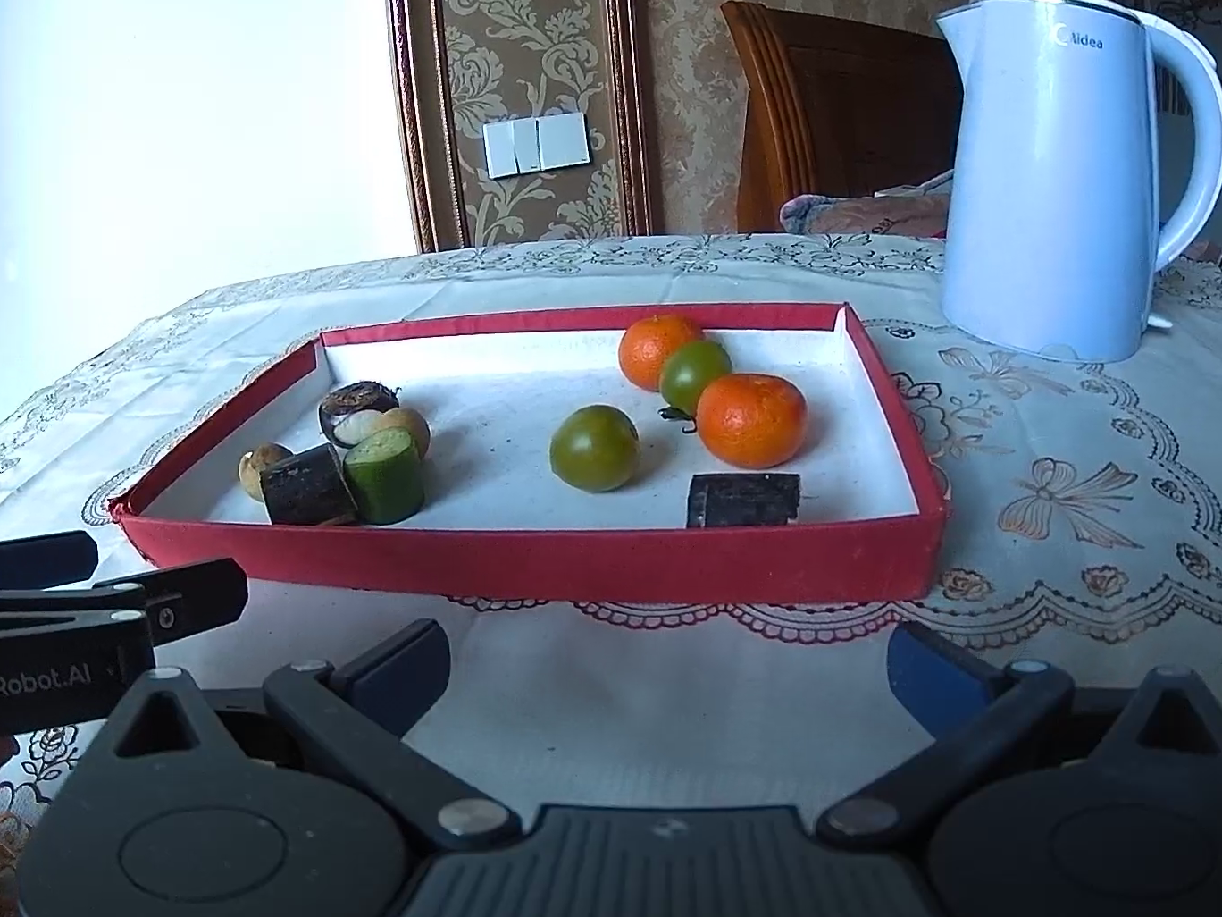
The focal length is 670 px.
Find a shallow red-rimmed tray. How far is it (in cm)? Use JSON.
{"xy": [858, 532], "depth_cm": 18.3}
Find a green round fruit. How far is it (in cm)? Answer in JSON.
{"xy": [699, 363], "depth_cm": 28.9}
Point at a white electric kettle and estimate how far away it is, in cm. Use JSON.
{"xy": [1057, 246], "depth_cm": 33.4}
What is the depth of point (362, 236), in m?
0.914
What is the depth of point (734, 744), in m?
0.160
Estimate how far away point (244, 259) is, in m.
0.854
